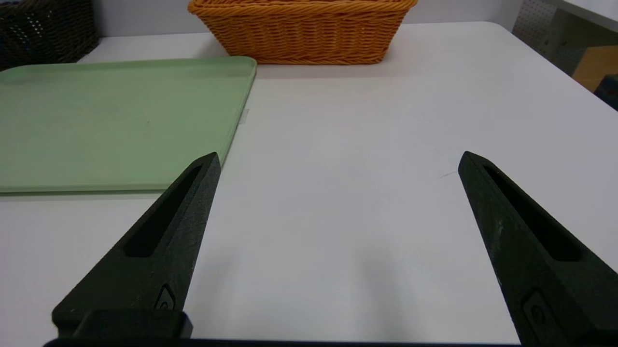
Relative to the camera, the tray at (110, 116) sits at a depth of 364 mm.
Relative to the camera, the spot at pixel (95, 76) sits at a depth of 449 mm.
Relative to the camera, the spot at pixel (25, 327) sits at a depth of 187 mm.
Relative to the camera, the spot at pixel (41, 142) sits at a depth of 331 mm.
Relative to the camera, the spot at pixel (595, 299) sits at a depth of 63 mm.
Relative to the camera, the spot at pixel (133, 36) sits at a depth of 592 mm.
